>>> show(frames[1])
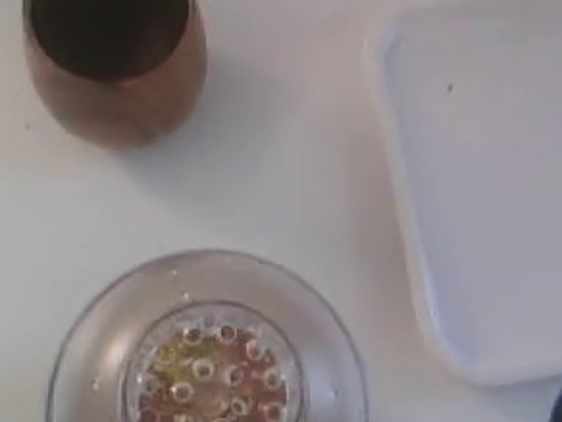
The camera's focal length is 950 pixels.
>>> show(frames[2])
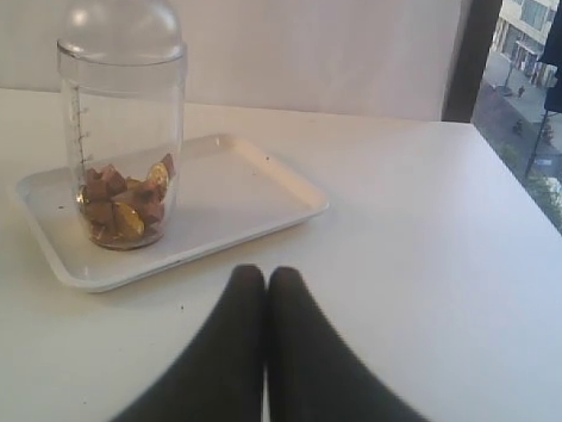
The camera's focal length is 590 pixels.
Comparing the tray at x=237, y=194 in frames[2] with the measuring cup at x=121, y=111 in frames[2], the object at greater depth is the tray.
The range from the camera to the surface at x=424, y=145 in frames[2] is 0.691 m.
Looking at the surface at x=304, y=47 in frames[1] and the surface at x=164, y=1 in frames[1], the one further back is the surface at x=304, y=47 in frames[1].
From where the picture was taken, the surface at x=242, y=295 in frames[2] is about 0.103 m away.
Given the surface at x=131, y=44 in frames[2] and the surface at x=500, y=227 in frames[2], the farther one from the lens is the surface at x=500, y=227 in frames[2].
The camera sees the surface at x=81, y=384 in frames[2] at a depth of 0.346 m.
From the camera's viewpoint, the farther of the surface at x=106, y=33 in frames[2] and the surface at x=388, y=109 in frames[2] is the surface at x=388, y=109 in frames[2].
